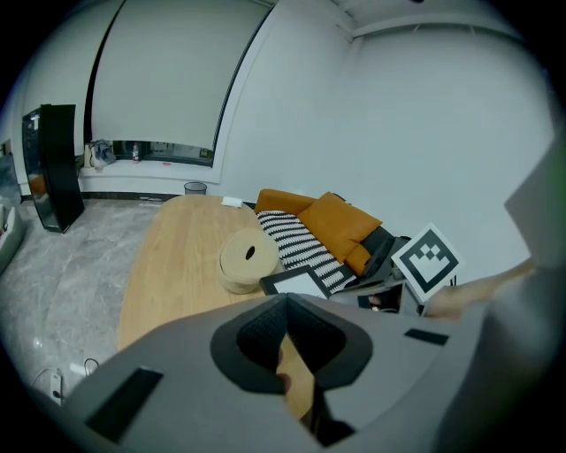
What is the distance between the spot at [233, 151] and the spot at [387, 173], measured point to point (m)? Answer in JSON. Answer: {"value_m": 1.417}
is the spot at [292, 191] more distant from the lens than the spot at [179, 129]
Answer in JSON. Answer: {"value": true}
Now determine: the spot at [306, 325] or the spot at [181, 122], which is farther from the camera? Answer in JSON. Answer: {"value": "spot at [181, 122]"}
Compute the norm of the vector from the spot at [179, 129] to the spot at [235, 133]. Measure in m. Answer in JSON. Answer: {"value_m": 0.603}
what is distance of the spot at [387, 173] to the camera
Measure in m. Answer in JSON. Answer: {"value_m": 0.788}
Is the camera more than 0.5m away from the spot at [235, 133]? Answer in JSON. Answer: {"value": true}
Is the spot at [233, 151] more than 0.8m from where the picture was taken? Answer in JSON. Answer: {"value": true}
